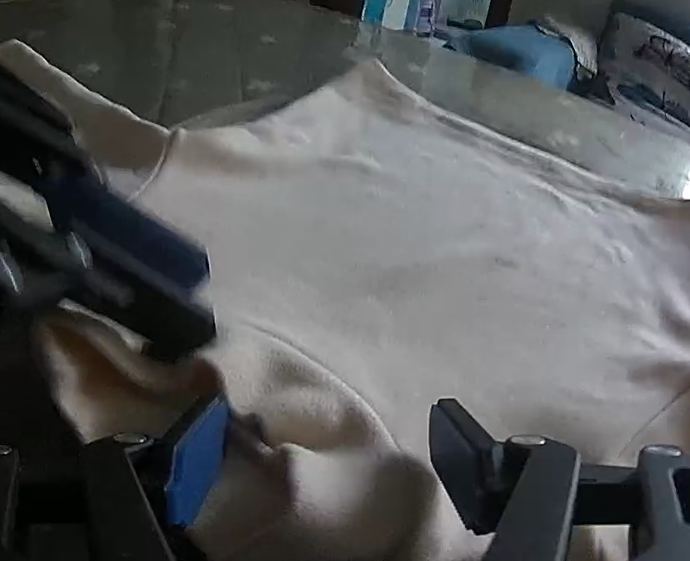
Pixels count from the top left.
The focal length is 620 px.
Q1. What distance separates the surface at (647, 32) from the camera?
A1. About 157.2 centimetres from the camera.

Q2. what is distance of the surface at (481, 135) to the camera
A2. Its depth is about 41.0 centimetres.

Q3. Could you estimate how far the surface at (167, 343) is from the camera?
A3. About 17.5 centimetres from the camera.

